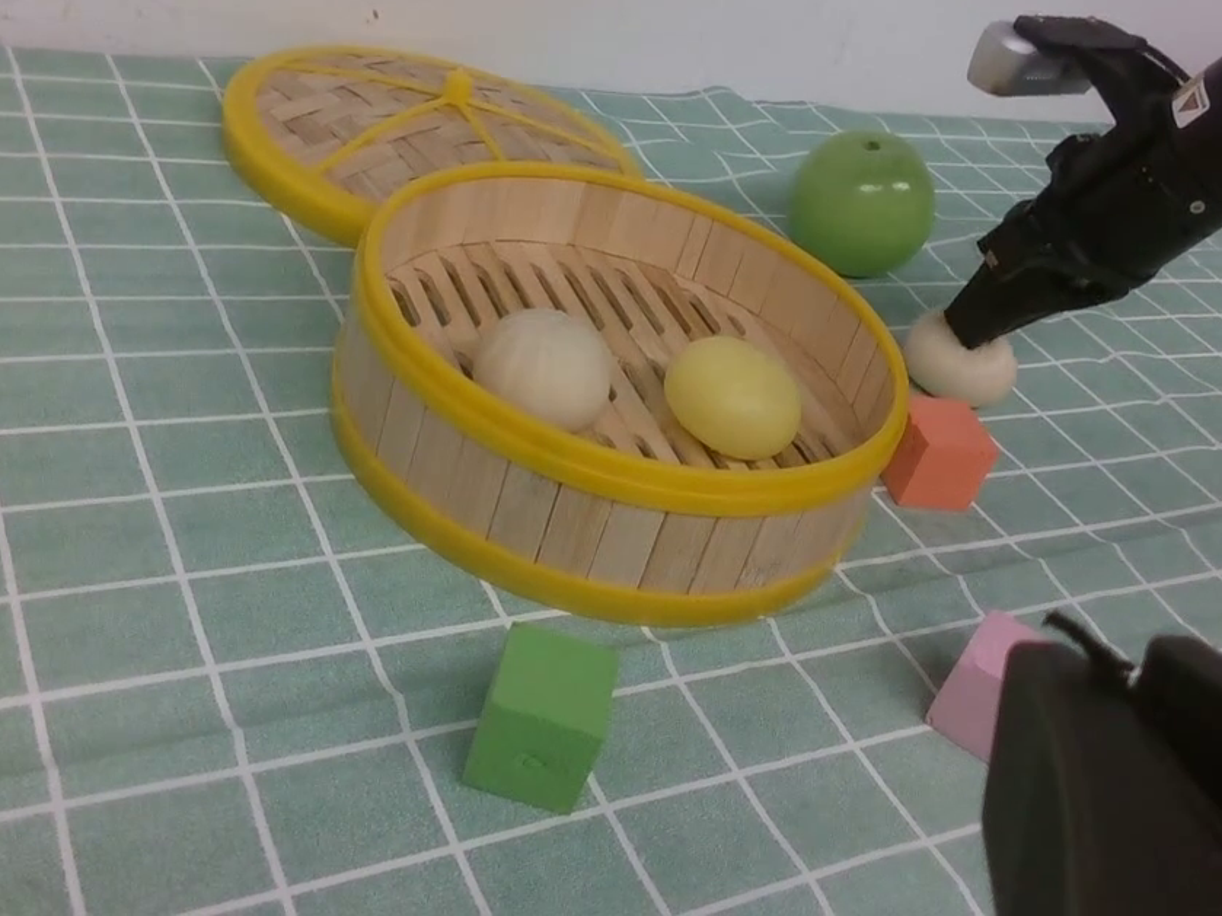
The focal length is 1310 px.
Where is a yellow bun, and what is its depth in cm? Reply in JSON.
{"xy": [733, 396], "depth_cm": 48.8}
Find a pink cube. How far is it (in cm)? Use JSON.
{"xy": [966, 702], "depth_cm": 43.8}
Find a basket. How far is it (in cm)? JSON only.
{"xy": [629, 527], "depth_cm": 42.8}
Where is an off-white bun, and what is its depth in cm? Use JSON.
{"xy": [966, 374], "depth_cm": 59.6}
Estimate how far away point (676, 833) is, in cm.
38.5
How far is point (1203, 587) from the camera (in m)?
0.566
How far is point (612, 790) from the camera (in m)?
0.391
